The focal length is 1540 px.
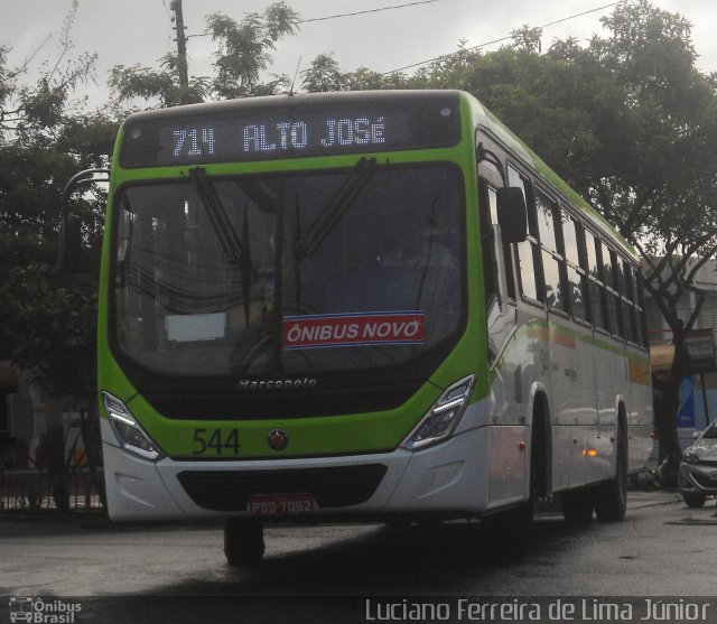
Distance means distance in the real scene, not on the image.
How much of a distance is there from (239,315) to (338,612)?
207cm

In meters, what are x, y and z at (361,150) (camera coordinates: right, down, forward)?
(0.02, -1.05, 10.03)

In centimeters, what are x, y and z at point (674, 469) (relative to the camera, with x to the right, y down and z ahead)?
(639, 319, 3112)

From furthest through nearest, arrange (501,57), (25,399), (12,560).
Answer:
(501,57) → (25,399) → (12,560)

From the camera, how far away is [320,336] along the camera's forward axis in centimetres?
962

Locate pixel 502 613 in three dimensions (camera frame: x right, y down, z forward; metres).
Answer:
(0.80, 1.67, 8.52)

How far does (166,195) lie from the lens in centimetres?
1016

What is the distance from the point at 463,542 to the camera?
1396 cm

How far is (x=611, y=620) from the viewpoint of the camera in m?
8.17

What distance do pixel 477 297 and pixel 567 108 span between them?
61.8 ft

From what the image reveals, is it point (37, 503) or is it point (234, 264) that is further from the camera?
point (37, 503)

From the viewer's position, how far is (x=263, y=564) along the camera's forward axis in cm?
1223

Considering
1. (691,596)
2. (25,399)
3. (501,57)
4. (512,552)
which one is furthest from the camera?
(501,57)

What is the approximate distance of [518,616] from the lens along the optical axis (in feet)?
27.5

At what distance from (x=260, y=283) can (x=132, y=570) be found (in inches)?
133

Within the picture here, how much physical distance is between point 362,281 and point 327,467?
1.19 metres

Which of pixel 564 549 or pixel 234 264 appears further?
pixel 564 549

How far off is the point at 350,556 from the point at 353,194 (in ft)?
13.9

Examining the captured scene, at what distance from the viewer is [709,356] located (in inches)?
1351

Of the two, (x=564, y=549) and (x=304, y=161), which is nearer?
(x=304, y=161)

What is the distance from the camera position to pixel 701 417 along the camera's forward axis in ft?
140

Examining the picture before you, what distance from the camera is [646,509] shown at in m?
22.8

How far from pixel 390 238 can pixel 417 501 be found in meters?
1.67
